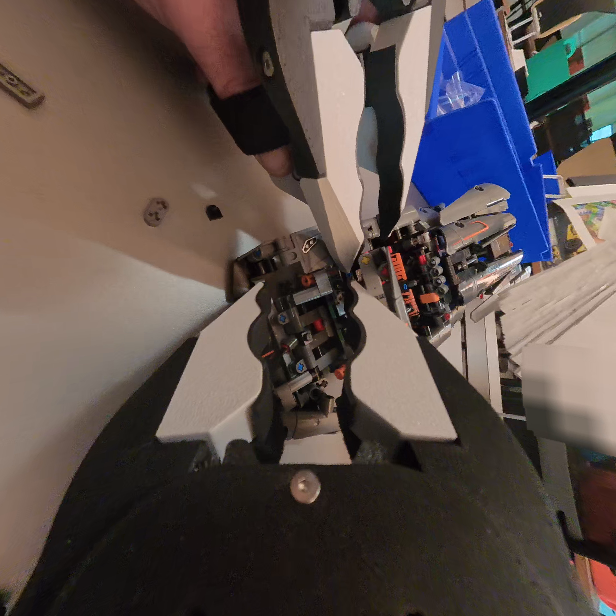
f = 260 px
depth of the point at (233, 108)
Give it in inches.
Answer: 4.0 in
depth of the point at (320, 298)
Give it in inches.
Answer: 6.4 in
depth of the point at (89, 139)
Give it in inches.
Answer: 4.7 in
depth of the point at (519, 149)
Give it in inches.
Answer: 17.5 in
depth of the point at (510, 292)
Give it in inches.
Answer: 7.3 in
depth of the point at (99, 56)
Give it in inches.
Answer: 4.9 in
